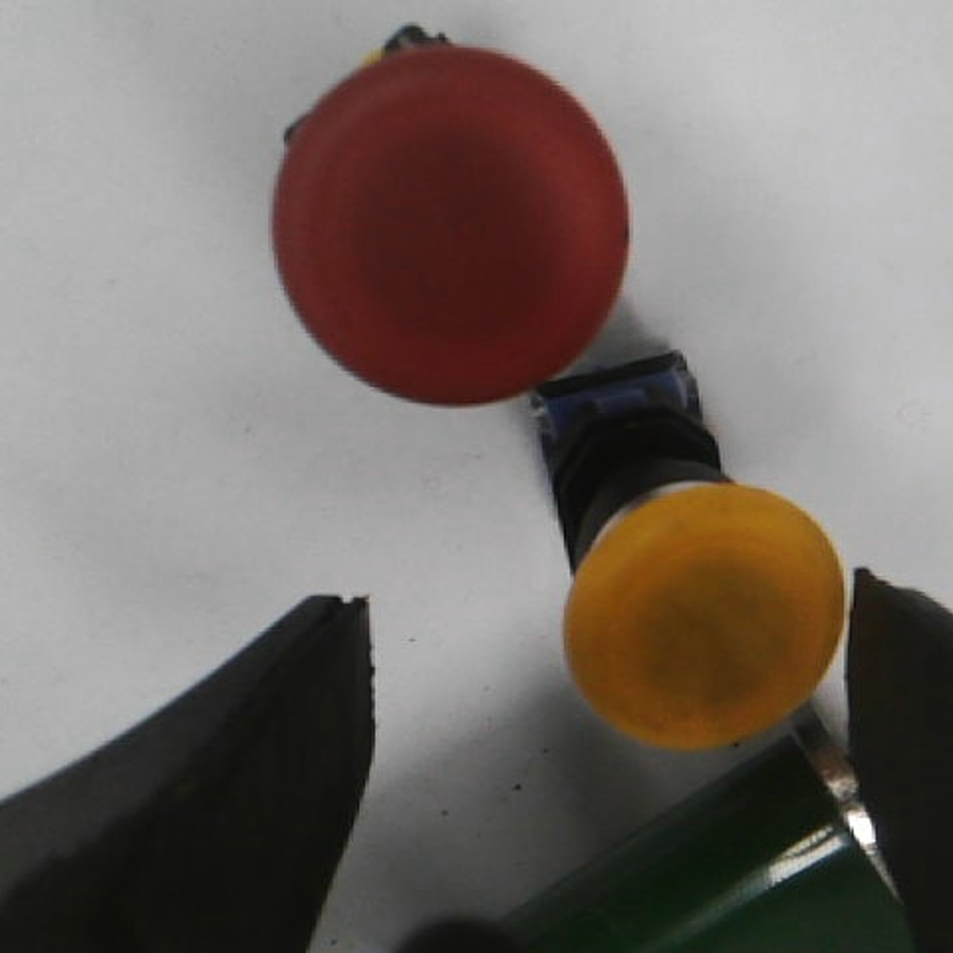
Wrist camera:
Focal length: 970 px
(1) Tapping the yellow button @ (707, 604) on its left edge sends it which way, away from the centre or toward the centre of the image?
Solution: Away from the centre
(2) A card covers exactly one half of the image, right or left. Which half must it be if the yellow button @ (707, 604) is hidden?
Solution: Right
